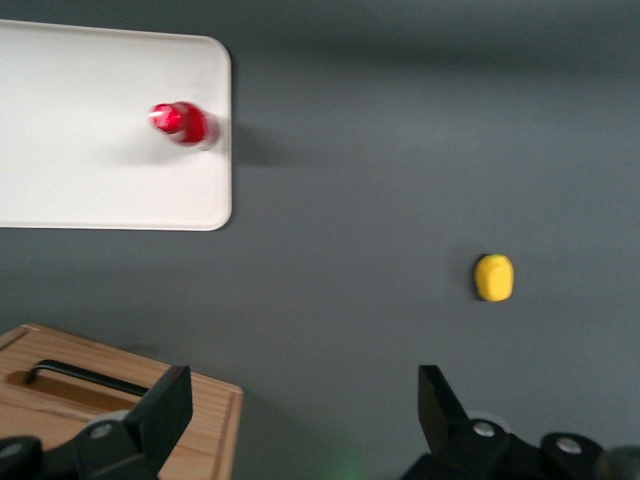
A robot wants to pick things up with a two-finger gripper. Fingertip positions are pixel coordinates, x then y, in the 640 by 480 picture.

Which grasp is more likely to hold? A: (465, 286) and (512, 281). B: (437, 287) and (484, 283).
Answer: A

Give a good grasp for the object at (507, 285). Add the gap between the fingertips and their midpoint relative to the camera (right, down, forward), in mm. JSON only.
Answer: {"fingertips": [[475, 298], [507, 254]], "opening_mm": 89, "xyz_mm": [276, 60, 638]}

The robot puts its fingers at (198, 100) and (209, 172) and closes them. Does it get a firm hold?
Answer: No

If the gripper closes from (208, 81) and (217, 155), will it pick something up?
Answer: No

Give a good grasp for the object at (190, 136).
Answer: [[173, 148], [189, 98]]

